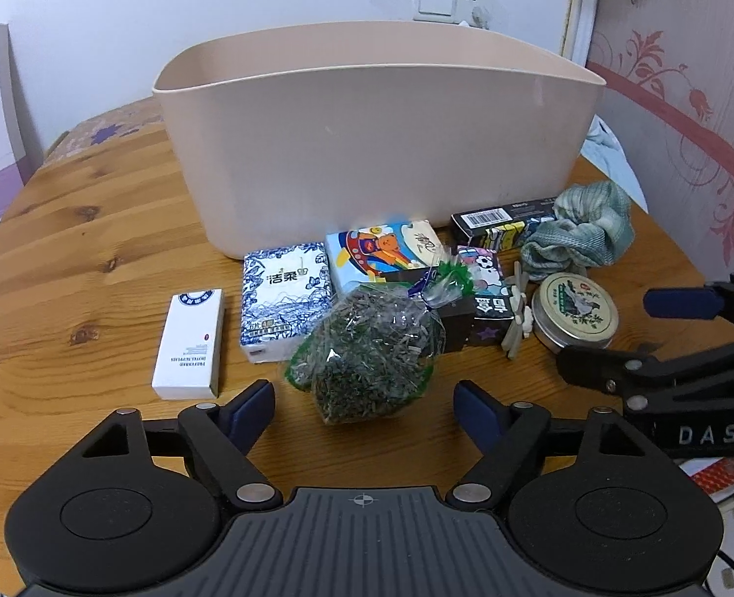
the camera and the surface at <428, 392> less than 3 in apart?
no
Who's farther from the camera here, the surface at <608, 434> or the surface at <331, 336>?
surface at <331, 336>
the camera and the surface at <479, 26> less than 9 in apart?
no
